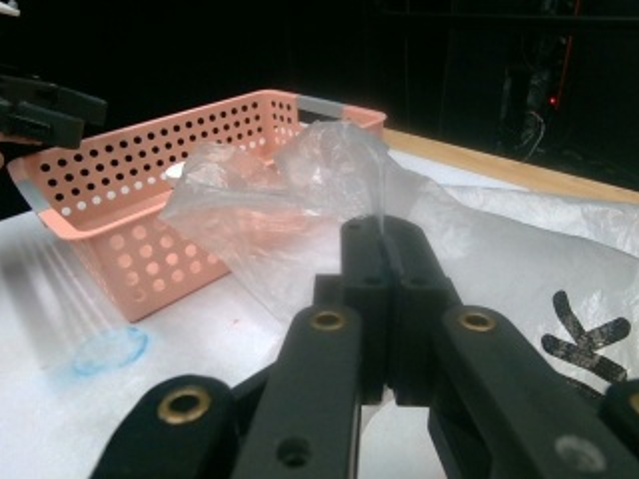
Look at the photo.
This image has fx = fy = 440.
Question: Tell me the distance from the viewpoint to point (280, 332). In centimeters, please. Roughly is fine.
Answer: 30 cm

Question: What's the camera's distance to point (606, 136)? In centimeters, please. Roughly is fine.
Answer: 159 cm

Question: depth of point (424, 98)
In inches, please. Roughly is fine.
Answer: 57 in

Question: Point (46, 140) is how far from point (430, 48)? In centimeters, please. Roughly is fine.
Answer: 129 cm

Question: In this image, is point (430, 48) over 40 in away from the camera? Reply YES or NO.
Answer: YES

